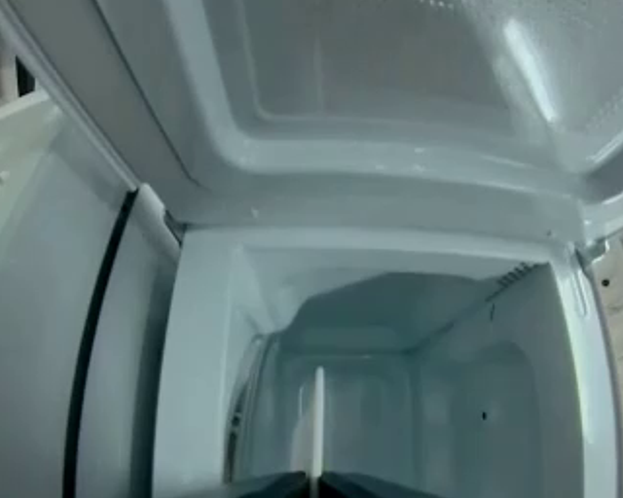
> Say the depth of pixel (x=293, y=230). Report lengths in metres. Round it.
0.16
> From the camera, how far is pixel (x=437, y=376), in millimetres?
275
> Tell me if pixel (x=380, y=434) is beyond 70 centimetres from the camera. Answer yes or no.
no
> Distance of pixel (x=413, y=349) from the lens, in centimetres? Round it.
31
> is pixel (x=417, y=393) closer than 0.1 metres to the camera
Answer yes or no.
no
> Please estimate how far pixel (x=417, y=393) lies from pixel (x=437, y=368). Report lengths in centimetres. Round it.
5
